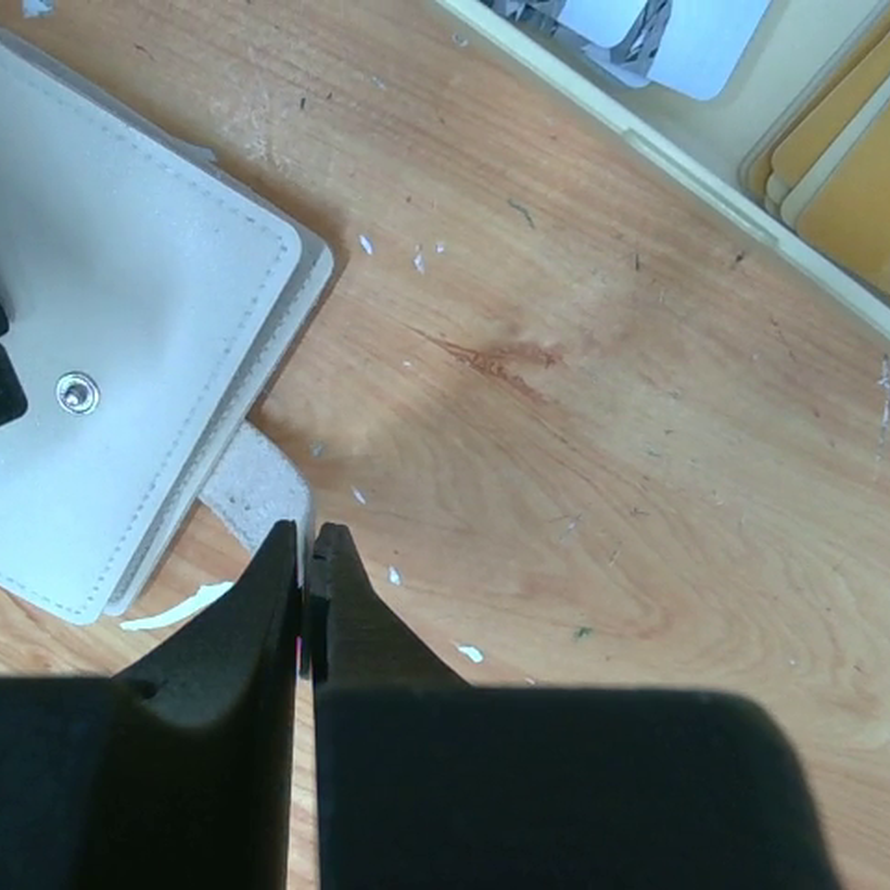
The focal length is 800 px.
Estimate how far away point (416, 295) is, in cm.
16.0
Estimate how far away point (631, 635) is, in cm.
17.9
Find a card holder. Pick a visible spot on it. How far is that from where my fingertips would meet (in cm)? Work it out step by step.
Where the fingertips would meet: at (314, 546), depth ≈ 14.9 cm
Card holder: at (154, 269), depth ≈ 15.3 cm
Ahead = object depth − fingertip depth = 15.3 − 14.9 = 0.4 cm
Right of the fingertips ≈ -3.1 cm
Down from the fingertips ≈ -5.2 cm
Straight-line distance = √(ahead² + right² + down²) = √(0.4² + (-3.1)² + (-5.2)²) = 6.1 cm
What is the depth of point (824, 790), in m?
0.185
